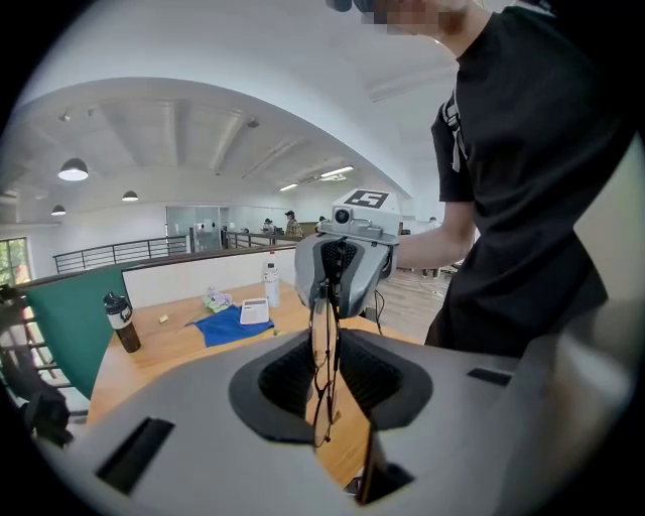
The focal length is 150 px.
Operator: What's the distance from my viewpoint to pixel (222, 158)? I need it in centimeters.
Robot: Approx. 355.6 cm
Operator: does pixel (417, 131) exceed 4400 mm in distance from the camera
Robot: No
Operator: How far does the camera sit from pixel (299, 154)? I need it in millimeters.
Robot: Approx. 3846 mm
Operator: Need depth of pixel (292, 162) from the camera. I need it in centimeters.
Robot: Approx. 430.9 cm
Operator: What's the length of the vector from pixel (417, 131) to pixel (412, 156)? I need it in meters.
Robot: Approx. 1.020 m
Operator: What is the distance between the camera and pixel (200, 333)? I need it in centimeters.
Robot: Approx. 45.3 cm
